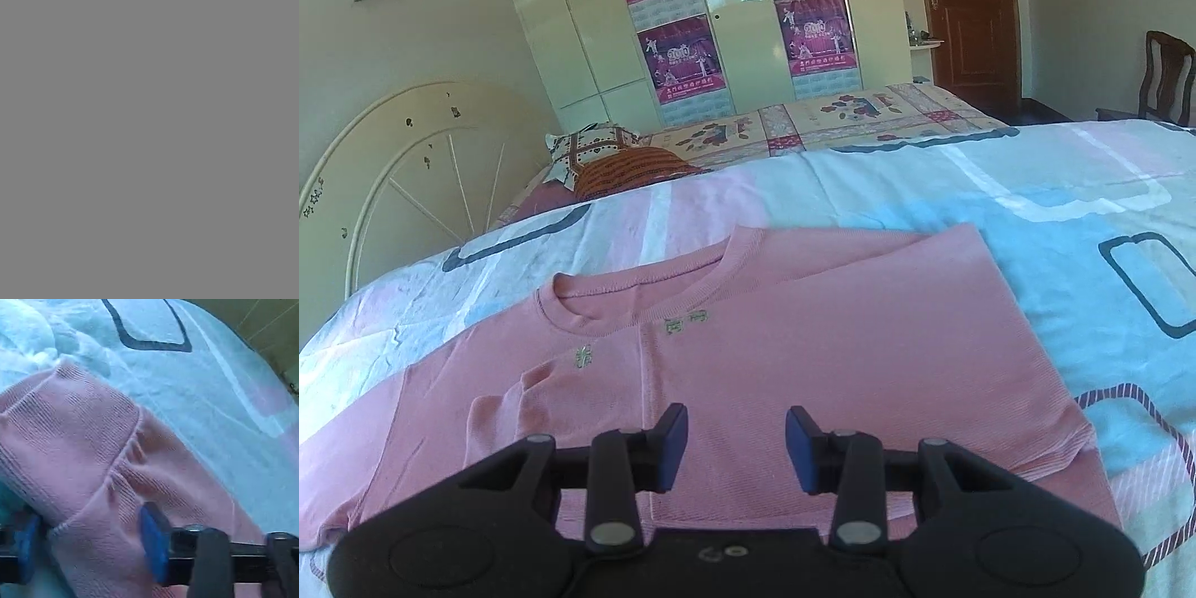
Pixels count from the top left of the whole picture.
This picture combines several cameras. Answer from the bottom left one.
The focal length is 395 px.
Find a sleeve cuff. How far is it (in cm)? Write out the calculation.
Pixel: (57, 431)
Endpoints: (9, 388), (105, 476)
Size in pixels = √((105 − 9)² + (476 − 388)²) = 130 px
Real size ≈ 5.0 cm
Depth = focal length × real size ÷ size in pixels = 395 × 5.0 ÷ 130 = 15.2 cm
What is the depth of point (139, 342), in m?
0.304
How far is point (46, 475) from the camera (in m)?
0.134
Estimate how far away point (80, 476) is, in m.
0.142
